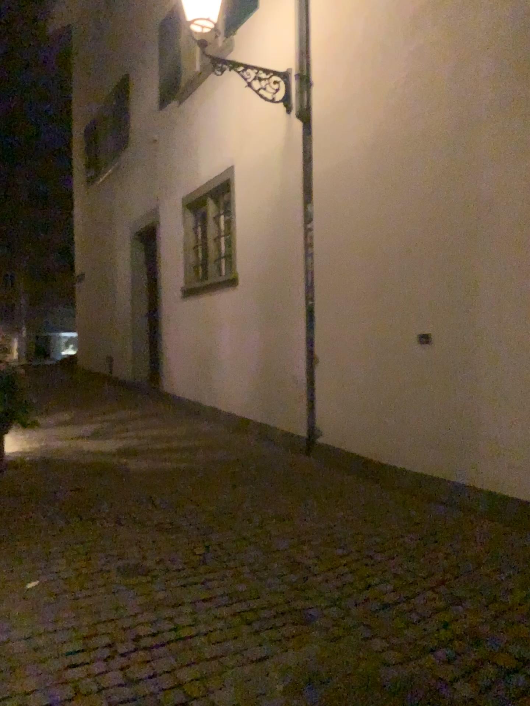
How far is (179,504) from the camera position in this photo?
441 cm

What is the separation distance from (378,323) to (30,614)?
3.32m

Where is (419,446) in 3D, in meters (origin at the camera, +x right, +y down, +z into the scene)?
(1.20, 0.79, 4.58)

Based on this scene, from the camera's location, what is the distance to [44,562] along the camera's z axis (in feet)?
10.9

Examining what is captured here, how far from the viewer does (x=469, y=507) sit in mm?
4066

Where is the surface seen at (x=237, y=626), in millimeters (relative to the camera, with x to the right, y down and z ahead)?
(-121, 1285, 2711)

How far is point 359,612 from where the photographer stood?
9.41 ft

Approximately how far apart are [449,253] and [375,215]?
0.89 metres

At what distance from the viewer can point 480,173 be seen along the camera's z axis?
4043 millimetres

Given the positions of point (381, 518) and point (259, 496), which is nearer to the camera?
point (381, 518)

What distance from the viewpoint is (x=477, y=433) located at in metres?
4.11

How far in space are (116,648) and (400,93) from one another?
4283 millimetres

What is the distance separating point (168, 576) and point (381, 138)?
12.2 ft

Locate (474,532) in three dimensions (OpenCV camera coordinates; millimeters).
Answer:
(1315, 1167, 3695)

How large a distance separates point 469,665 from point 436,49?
401 centimetres

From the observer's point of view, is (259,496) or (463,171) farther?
(259,496)

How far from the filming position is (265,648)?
100 inches

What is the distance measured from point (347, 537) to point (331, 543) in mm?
135

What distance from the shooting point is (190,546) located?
11.9 ft

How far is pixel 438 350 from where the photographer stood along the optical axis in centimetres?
439
